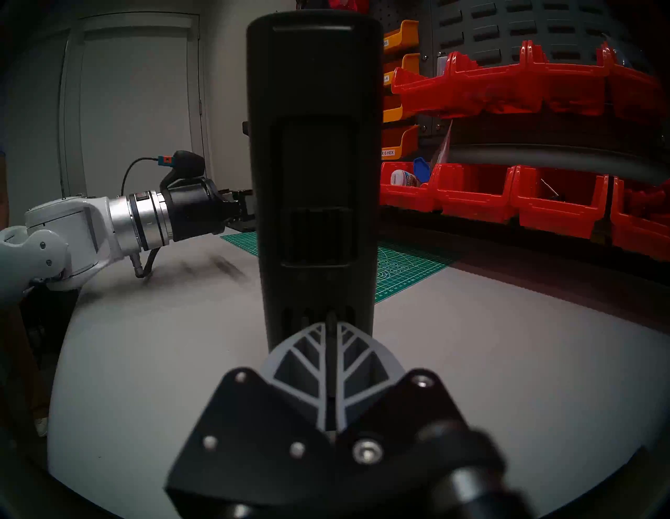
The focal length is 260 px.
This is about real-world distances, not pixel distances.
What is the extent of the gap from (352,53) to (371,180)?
0.05 m

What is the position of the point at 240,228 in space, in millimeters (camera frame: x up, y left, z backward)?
(76, 238, -658)

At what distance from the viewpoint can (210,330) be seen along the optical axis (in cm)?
23.0

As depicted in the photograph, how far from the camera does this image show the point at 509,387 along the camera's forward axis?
0.521ft

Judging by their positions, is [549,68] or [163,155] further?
[163,155]

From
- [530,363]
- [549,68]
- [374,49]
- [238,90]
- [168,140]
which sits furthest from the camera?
[168,140]

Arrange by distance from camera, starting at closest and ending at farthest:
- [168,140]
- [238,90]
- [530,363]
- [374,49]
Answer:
1. [374,49]
2. [530,363]
3. [238,90]
4. [168,140]

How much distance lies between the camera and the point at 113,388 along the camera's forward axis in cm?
15.3

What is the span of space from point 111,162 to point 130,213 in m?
2.03

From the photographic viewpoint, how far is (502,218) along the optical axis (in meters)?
0.30

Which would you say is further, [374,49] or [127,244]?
[127,244]

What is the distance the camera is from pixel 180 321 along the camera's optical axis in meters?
0.24

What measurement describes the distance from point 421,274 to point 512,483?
0.927 ft

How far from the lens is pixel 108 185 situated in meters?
1.64

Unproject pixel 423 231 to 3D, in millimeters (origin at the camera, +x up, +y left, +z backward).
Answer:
(64, -231, -625)

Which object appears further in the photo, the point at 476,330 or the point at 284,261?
the point at 476,330

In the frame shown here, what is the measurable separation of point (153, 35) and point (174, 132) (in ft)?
2.67

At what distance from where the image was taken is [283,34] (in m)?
0.08

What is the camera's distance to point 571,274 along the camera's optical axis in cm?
34.1

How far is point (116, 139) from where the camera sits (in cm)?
158.6

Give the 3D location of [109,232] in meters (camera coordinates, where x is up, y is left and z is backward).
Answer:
(0.029, 0.250, -0.253)

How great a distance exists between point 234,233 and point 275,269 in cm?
55.9

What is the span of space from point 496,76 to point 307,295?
14.27 inches
